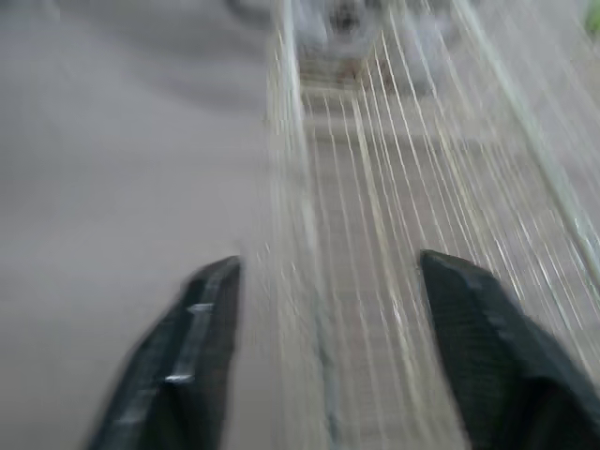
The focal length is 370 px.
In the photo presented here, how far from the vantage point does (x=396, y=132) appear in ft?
0.973

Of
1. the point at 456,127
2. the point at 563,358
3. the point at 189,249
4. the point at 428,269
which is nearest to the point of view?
the point at 563,358

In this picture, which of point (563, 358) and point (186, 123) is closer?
point (563, 358)

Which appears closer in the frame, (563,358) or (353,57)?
(563,358)

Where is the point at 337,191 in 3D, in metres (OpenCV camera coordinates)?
(0.026, -0.025, 0.259)

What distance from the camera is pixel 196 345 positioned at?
65 mm

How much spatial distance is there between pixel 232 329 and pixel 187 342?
0.022 m

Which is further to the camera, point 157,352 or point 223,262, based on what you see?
point 223,262

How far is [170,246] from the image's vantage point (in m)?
0.214

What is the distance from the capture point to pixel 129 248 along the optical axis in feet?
0.684

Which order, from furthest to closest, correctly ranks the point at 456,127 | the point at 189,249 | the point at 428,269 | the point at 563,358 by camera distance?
the point at 456,127, the point at 189,249, the point at 428,269, the point at 563,358

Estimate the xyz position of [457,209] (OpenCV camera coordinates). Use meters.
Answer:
(0.118, -0.013, 0.272)

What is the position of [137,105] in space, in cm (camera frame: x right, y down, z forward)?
(-11.7, -8.7, 26.0)

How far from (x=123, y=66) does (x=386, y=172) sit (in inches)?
8.53

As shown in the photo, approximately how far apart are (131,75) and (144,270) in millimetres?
160

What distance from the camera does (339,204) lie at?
25.4cm

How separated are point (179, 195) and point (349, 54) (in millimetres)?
163

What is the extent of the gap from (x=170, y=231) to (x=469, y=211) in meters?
0.212

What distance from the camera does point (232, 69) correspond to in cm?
29.8

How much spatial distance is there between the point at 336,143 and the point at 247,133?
0.068 metres

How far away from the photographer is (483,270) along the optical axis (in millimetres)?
82

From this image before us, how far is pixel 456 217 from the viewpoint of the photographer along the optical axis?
269 millimetres

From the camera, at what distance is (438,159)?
0.958ft
